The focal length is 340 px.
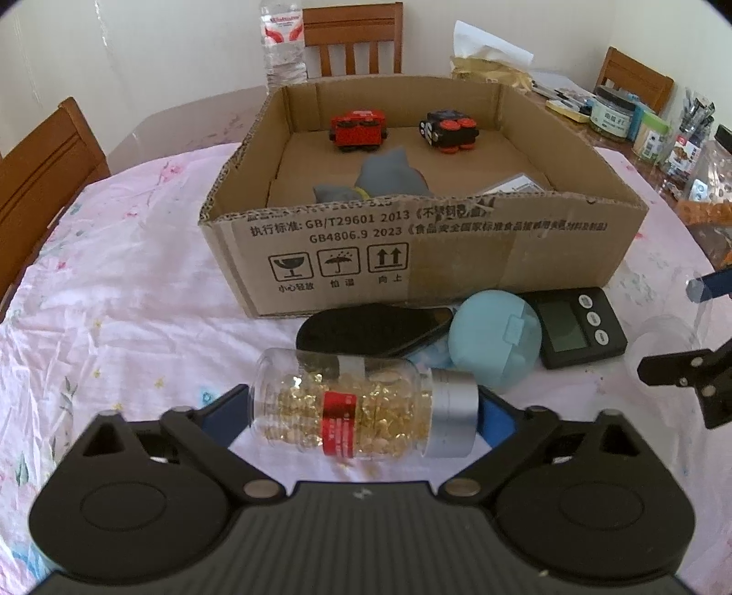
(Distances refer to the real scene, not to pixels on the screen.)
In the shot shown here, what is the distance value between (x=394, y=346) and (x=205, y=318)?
4.68 inches

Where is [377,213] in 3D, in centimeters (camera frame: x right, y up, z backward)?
(0.7, 4.1, -14.3)

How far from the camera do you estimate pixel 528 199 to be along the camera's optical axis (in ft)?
0.46

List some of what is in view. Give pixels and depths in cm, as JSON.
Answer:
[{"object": "grey shark", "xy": [384, 181], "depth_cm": 18.9}, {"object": "black timer", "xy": [576, 327], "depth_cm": 17.9}, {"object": "red toy car", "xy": [359, 130], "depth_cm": 28.0}, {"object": "teal case", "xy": [494, 338], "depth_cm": 16.2}, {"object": "open cardboard box", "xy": [411, 256], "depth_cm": 16.6}, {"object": "black toy car", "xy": [449, 130], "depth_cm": 27.3}]

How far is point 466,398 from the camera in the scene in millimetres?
122

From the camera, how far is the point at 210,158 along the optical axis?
0.33 metres

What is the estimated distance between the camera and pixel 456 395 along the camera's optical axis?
0.402 feet

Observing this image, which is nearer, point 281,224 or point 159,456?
point 159,456

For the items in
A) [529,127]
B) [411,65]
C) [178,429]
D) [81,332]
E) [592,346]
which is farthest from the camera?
[411,65]

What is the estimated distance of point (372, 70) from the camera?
3.230 ft

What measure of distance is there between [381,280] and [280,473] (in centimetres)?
11.0

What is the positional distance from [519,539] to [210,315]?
0.667 feet

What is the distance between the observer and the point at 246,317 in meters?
0.20

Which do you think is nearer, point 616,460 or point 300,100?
point 616,460

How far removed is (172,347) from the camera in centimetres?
18.7

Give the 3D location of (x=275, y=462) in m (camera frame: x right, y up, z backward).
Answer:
(-0.042, -0.075, -0.148)

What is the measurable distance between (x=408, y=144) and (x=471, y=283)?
0.19 m

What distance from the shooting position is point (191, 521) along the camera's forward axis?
45 mm
